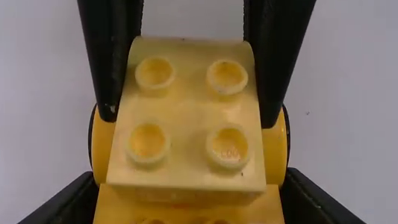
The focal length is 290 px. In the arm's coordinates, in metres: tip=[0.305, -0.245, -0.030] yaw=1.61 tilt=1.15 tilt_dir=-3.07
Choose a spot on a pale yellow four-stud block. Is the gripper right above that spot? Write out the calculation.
Pale yellow four-stud block: pixel (187, 115)
Spot straight below the gripper: (190, 186)
Offset right in the picture ≈ 0.002 m
Offset up in the picture ≈ 0.005 m
Picture right, in the arm's axes = (cos(yaw), sin(yaw)) = (cos(1.61), sin(1.61)) = (-0.039, 0.999)
Picture up, in the arm's axes = (-sin(yaw), cos(yaw)) = (-0.999, -0.039)
Move = offset right × picture right + offset up × picture up = 0.002 × (-0.039, 0.999) + 0.005 × (-0.999, -0.039) = (-0.005, 0.002) m
New position = tip + move = (0.305, -0.245) + (-0.005, 0.002) = (0.300, -0.243) m
Distance to move = √((-0.005)² + 0.002²) = 0.005 m
Lined up (within 0.02 m)? 0.005 < 0.02, so yes
